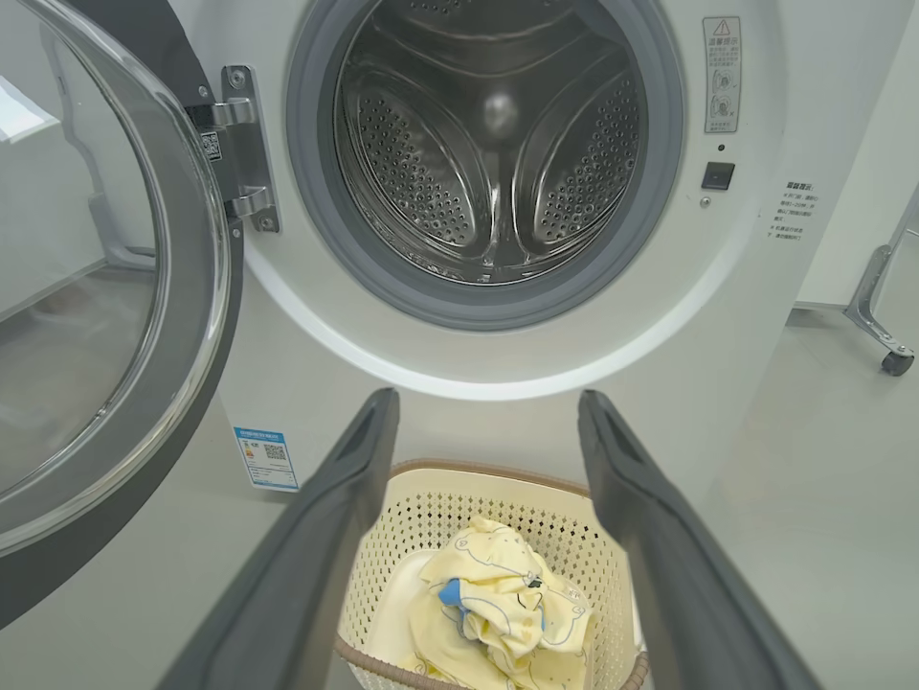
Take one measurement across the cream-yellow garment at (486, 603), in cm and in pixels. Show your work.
Real size ≈ 17.3 cm
Edges: (419, 597), (591, 614)
Size in the image = √((591 - 419)² + (614 - 597)²) = 173 px
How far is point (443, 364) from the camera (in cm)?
50.9
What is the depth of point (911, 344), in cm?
109.6
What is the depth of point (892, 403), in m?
0.89
